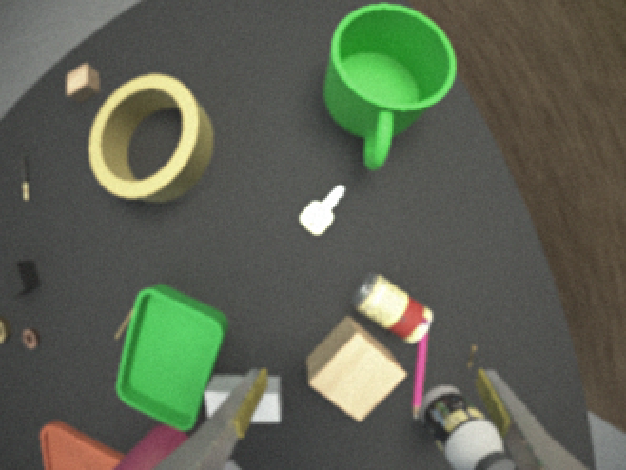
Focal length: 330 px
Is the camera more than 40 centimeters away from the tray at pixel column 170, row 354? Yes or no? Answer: no
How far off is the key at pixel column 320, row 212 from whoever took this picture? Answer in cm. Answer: The depth is 28.0 centimeters.
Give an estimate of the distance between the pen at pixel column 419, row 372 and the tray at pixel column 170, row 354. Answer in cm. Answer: approx 23.2 centimeters
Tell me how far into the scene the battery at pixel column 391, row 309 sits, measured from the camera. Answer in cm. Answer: The battery at pixel column 391, row 309 sits about 25.3 centimeters away.
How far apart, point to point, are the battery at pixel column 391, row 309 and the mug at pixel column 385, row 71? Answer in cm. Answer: I get 21.2 centimeters.
